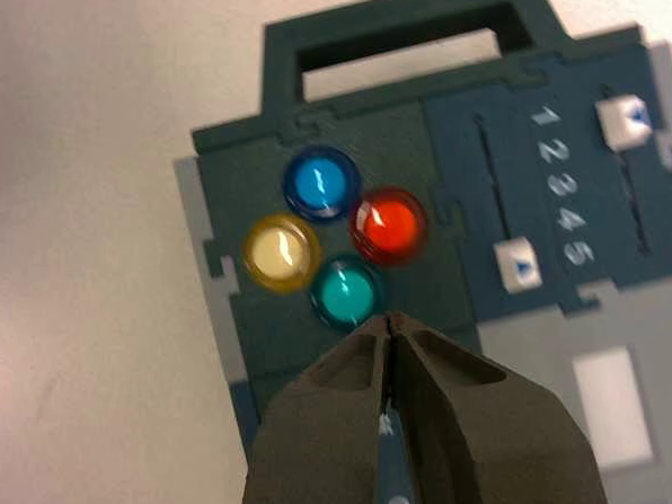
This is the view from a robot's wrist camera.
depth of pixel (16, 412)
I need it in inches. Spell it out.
Twelve inches
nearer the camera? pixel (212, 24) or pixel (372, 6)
Pixel (372, 6)
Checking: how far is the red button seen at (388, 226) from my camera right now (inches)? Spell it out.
Eight inches
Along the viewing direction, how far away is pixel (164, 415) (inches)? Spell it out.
Twelve inches
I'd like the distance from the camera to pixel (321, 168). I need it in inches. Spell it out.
Eight inches
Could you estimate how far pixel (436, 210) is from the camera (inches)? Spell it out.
Eight inches
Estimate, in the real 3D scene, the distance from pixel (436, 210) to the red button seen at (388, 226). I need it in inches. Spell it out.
One inch
